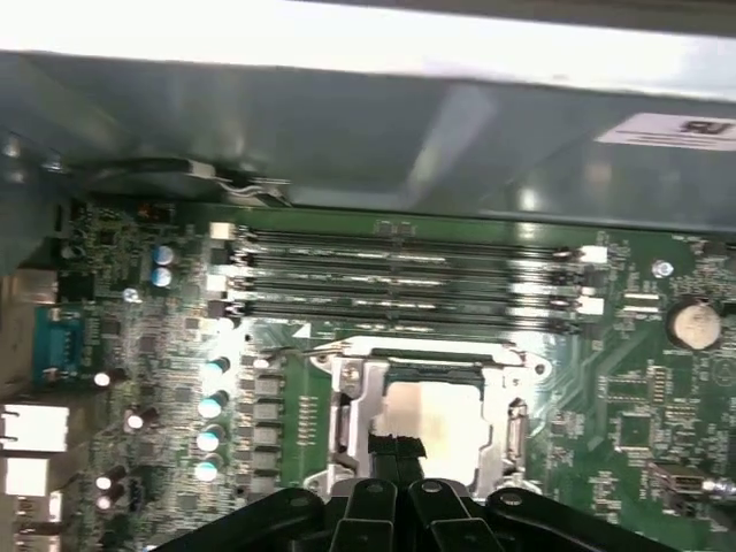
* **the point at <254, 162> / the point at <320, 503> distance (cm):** 10.2
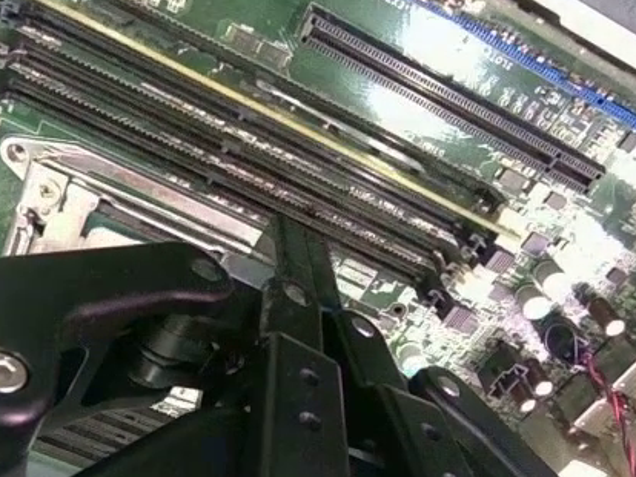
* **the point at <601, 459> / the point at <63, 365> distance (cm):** 18.4
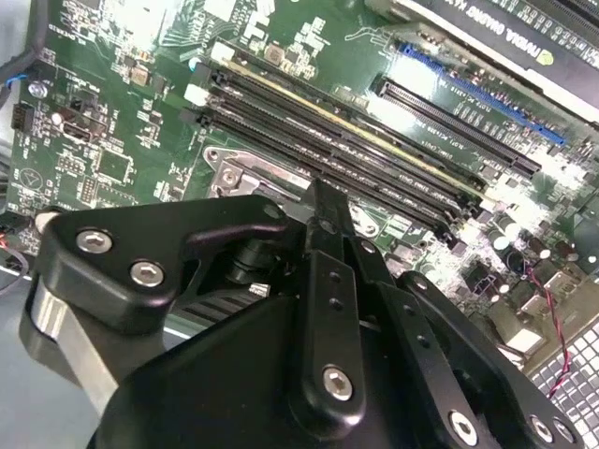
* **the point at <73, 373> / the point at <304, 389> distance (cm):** 5.2
